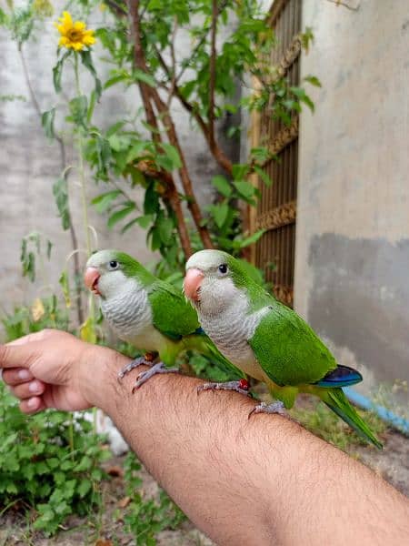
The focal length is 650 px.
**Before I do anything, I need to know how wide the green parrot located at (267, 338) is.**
about 9.0 cm

